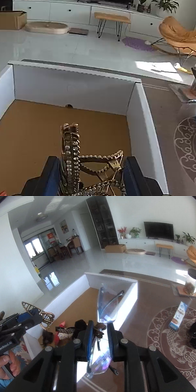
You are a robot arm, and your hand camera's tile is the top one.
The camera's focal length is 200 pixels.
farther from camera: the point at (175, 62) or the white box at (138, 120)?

point at (175, 62)

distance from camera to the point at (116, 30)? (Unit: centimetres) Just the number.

281

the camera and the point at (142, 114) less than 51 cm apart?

yep

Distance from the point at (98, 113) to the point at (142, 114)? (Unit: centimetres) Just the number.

15

